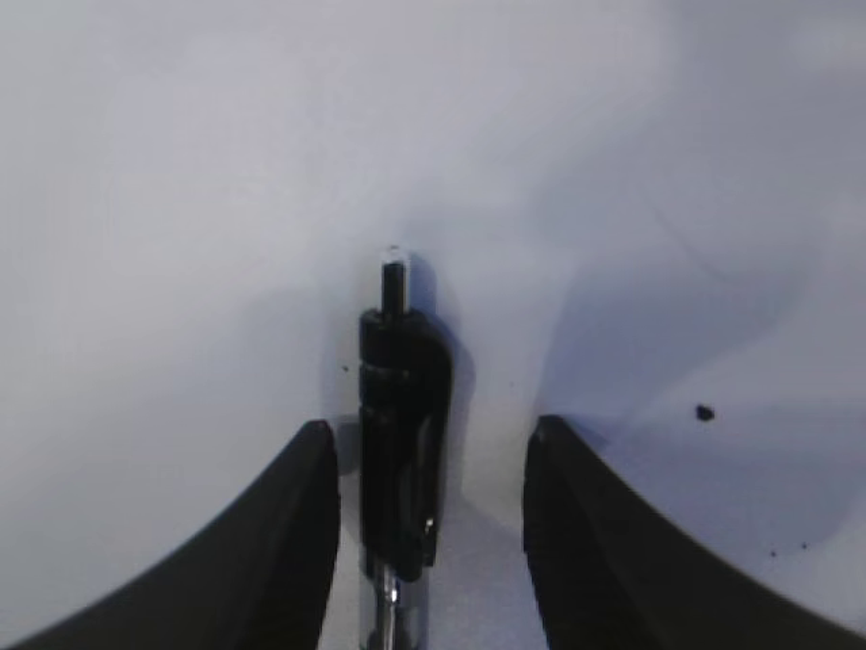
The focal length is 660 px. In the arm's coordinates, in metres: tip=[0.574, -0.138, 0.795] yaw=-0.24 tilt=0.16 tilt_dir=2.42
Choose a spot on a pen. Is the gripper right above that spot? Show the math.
Pen: at (403, 352)
Going straight down, the gripper lands at: (428, 438)
Error right in the picture ≈ -0.004 m
Error up in the picture ≈ 0.019 m
Picture right, in the arm's axes = (cos(yaw), sin(yaw)) = (cos(-0.24), sin(-0.24)) = (0.971, -0.238)
Picture up, in the arm's axes = (-sin(yaw), cos(yaw)) = (0.238, 0.971)
Move = error right × picture right + error up × picture up = -0.004 × (0.971, -0.238) + 0.019 × (0.238, 0.971) = (0.001, 0.019) m
Target = tip + move = (0.574, -0.138) + (0.001, 0.019) = (0.575, -0.119) m
Length of the move = √(0.001² + 0.019²) = 0.019 m
Lined up (within 0.02 m)? 0.019 < 0.02, so yes
